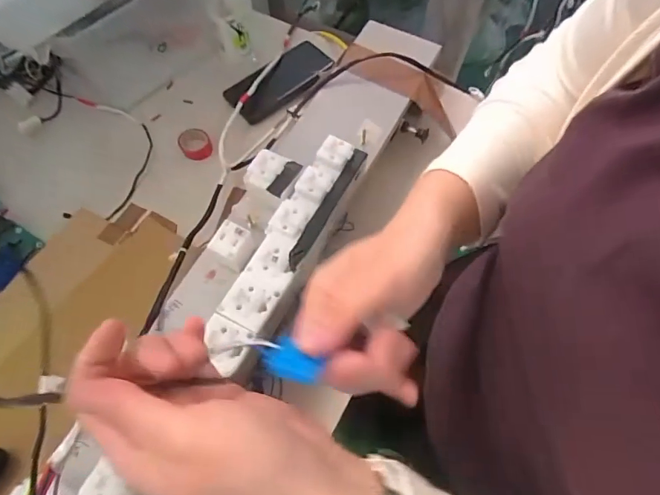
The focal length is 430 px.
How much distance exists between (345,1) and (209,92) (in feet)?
6.170

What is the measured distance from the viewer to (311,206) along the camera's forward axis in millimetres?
445

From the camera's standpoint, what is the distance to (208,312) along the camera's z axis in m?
0.446

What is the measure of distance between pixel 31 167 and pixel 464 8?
3.381 feet

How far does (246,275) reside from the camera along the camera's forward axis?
415 mm

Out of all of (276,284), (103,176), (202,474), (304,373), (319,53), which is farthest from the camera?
(319,53)

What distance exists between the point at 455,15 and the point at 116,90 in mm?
879

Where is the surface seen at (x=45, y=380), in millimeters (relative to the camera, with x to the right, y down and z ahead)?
(-201, 94, 305)

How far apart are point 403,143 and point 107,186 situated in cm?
43.2

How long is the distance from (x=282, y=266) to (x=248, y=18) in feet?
1.468

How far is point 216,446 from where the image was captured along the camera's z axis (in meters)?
0.176

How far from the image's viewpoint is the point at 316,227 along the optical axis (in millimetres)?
443

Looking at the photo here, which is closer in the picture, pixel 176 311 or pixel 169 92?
pixel 176 311

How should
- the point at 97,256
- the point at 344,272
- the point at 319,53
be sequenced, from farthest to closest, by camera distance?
the point at 319,53 → the point at 97,256 → the point at 344,272

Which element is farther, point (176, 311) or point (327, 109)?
point (327, 109)

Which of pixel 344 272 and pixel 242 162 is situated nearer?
pixel 344 272

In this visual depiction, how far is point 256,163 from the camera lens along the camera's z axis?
18.00 inches

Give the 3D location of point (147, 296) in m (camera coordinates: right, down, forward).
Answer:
(-0.231, 0.062, 0.548)

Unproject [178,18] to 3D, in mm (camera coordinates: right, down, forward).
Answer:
(-218, -331, 624)

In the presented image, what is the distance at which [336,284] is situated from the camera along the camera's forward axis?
0.239 m

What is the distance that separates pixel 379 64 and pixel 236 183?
24.7cm

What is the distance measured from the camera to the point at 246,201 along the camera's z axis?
49.6 cm

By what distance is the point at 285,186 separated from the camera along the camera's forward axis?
0.462 m
